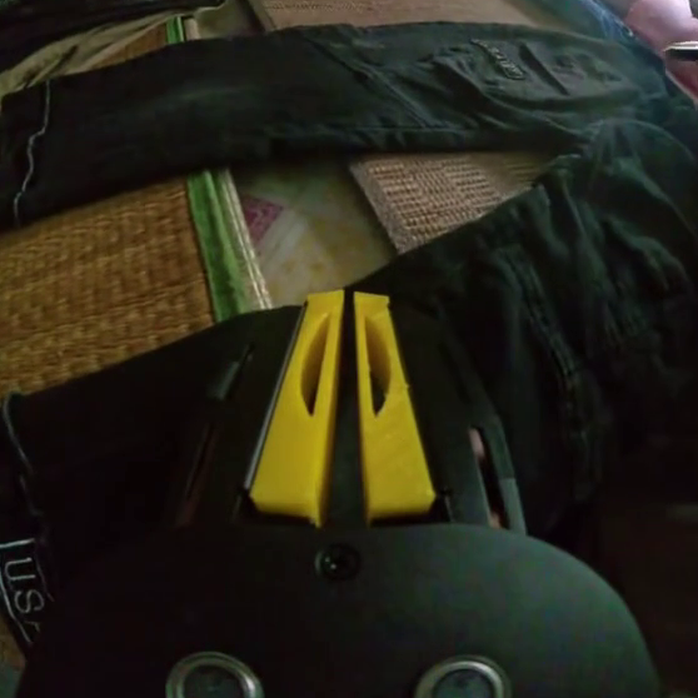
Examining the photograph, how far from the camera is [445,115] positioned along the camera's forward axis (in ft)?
0.944

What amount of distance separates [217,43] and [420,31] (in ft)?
0.935

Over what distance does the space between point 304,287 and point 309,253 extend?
0.092ft

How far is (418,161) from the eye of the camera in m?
0.273

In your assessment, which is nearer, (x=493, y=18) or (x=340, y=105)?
(x=340, y=105)

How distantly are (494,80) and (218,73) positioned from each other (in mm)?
333

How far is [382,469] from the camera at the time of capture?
0.071 meters

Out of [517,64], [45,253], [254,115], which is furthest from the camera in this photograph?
[517,64]

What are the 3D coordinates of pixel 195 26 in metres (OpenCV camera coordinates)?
(-0.210, -0.413, 0.309)

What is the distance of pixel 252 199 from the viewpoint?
254 mm

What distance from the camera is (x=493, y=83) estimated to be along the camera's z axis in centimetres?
33.0

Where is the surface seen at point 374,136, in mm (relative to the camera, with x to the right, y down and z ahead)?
(21, -175, 258)

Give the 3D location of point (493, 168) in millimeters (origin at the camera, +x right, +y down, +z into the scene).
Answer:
(139, -168, 288)

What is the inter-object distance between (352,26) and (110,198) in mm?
365

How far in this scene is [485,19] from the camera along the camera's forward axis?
42.5 cm

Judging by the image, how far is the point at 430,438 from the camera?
0.076 meters

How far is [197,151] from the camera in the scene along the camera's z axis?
218 millimetres

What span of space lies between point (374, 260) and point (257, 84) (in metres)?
0.201

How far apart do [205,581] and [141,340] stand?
6.47 inches

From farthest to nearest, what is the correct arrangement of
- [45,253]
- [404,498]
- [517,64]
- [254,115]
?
1. [517,64]
2. [254,115]
3. [45,253]
4. [404,498]

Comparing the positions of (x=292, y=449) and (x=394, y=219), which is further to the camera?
(x=394, y=219)

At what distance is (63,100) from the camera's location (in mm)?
198
